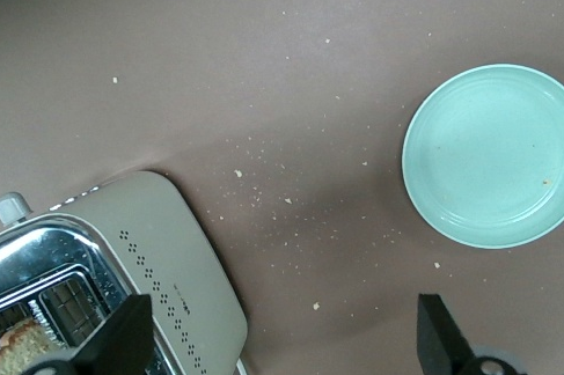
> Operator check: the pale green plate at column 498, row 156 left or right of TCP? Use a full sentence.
The pale green plate at column 498, row 156 lies to the gripper's right.
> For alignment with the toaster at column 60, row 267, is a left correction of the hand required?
Yes
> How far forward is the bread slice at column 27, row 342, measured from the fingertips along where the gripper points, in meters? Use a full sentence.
Counting only the direction the gripper points, the bread slice at column 27, row 342 is ahead of the jaw tips by 0.186 meters.
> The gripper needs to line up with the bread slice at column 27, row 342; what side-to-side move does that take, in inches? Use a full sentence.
For the fingers to line up with the bread slice at column 27, row 342, the hand should shift 8.8 inches to the left.
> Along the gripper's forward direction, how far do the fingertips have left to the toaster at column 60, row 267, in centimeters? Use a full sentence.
In the gripper's forward direction, the gap from the tips to the toaster at column 60, row 267 measures 18.0 centimeters.
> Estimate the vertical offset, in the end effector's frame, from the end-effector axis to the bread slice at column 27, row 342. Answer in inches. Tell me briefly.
The gripper should go 4.9 inches down.
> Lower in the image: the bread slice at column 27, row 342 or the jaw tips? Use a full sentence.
The bread slice at column 27, row 342 is lower in the image.
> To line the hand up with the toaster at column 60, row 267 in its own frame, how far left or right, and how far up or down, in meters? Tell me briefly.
Move 0.190 meters to the left and 0.059 meters down.
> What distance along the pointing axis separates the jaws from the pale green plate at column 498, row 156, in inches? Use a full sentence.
In the pointing direction, the distance still to close between the jaws and the pale green plate at column 498, row 156 is 12.8 inches.
